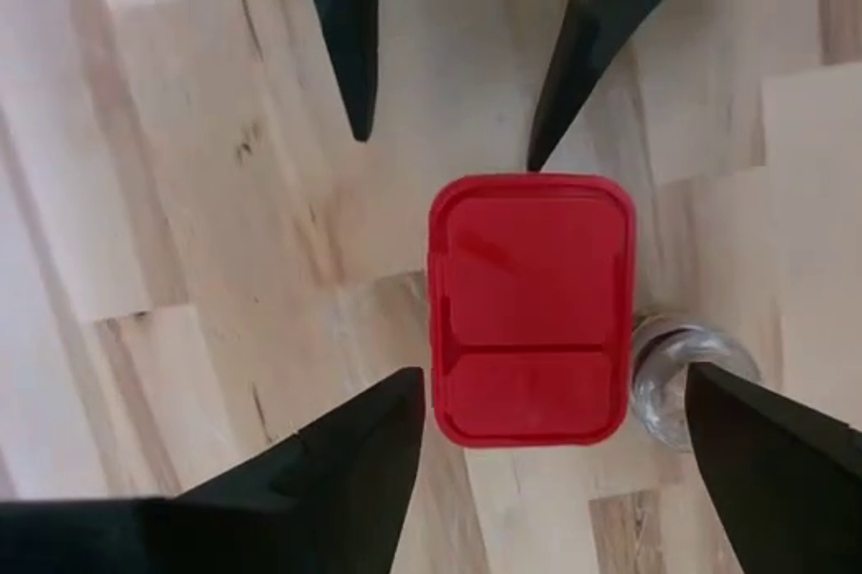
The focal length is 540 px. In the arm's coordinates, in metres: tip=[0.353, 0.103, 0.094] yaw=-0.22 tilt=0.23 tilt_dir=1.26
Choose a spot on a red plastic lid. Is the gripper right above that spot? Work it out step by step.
Red plastic lid: pixel (530, 308)
Spot straight below the gripper: (551, 366)
Gap right in the image ~ -0.005 m
Gap up in the image ~ 0.014 m
Image right, in the arm's axes = (cos(yaw), sin(yaw)) = (cos(-0.22), sin(-0.22)) = (0.976, -0.218)
Image up, in the arm's axes = (-sin(yaw), cos(yaw)) = (0.218, 0.976)
Move = gap right * image right + gap up * image up = -0.005 * (0.976, -0.218) + 0.014 * (0.218, 0.976) = (-0.002, 0.015) m
Target = tip + move = (0.353, 0.103) + (-0.002, 0.015) = (0.351, 0.118) m
Length of the move = sqrt((-0.002)**2 + 0.015**2) = 0.015 m
Lined up (within 0.02 m)? 0.015 < 0.02, so yes
